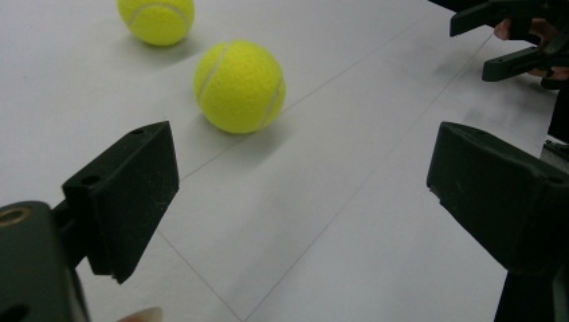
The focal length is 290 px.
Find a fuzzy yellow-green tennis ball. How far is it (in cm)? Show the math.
Pixel: (239, 86)
Edge pixels: (228, 43), (251, 132)
Apparent size = sqrt((251 - 228)^2 + (132 - 43)^2) = 92 px
Physical size ≈ 6.2 cm
Depth = focal length * physical size / apparent size = 290 * 6.2 / 92 = 19.5 cm
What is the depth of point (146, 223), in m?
0.080
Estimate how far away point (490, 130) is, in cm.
29.6
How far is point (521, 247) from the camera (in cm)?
6.7
